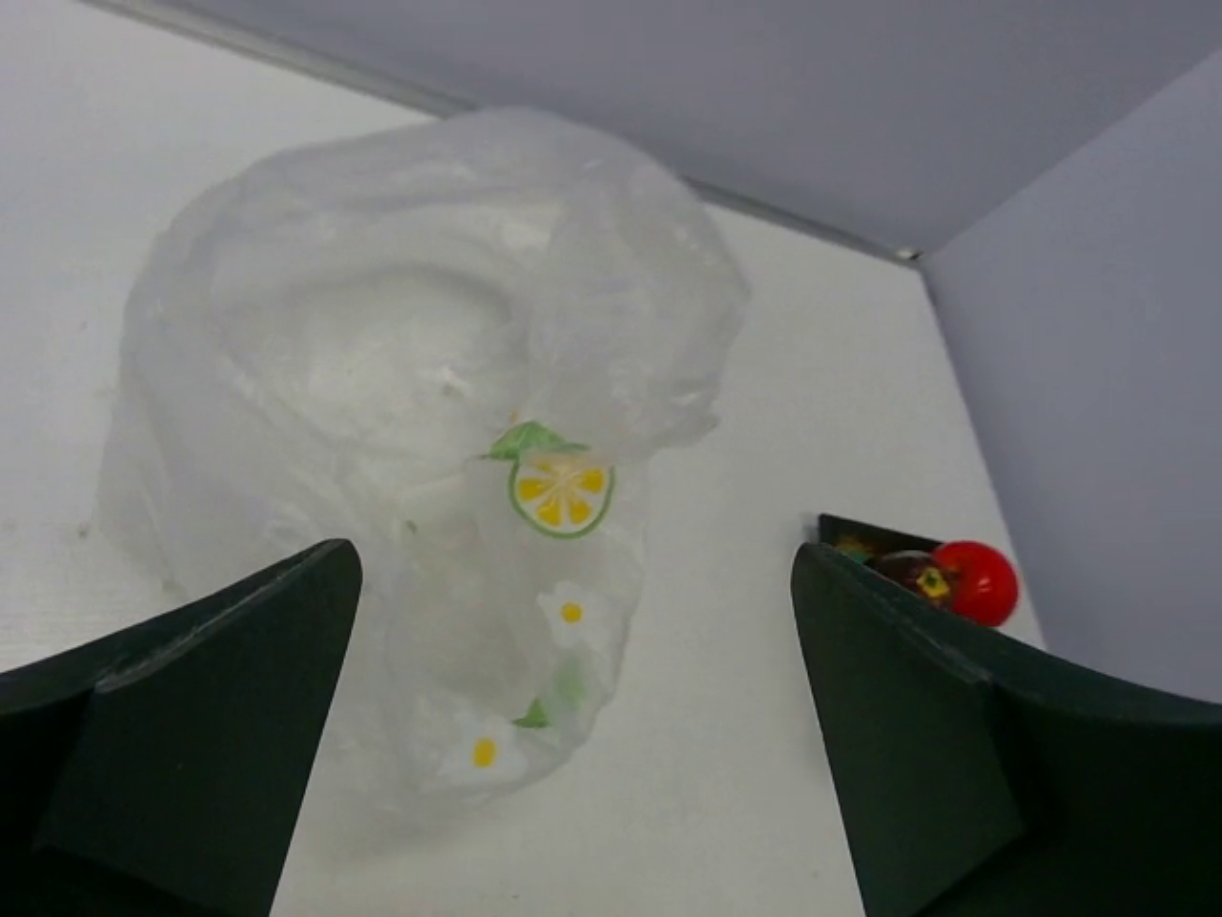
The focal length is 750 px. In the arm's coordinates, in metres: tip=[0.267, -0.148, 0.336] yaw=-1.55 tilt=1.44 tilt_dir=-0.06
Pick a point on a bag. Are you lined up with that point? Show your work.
Bag: at (421, 383)
Going straight down, the gripper lands at: (287, 766)
Error right in the picture ≈ 0.035 m
Error up in the picture ≈ 0.253 m
Picture right, in the arm's axes = (cos(yaw), sin(yaw)) = (cos(-1.55), sin(-1.55)) = (0.021, -1.000)
Picture up, in the arm's axes = (-sin(yaw), cos(yaw)) = (1.000, 0.021)
Move = error right × picture right + error up × picture up = 0.035 × (0.021, -1.000) + 0.253 × (1.000, 0.021) = (0.254, -0.030) m
Target = tip + move = (0.267, -0.148) + (0.254, -0.030) = (0.521, -0.178) m
Length of the move = √(0.254² + (-0.030)²) = 0.256 m
Lined up (within 0.02 m)? 0.256 ≥ 0.02, so no
